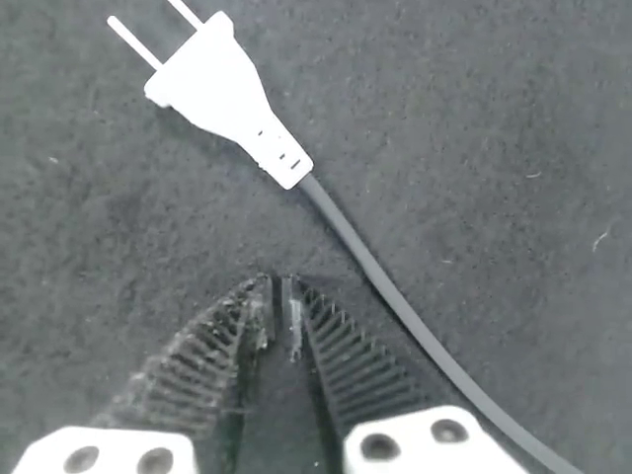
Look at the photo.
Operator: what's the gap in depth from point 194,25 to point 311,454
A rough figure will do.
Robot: approx. 22 mm
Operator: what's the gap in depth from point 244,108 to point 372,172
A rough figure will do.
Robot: approx. 20 mm
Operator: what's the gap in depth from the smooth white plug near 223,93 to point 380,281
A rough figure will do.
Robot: approx. 25 mm
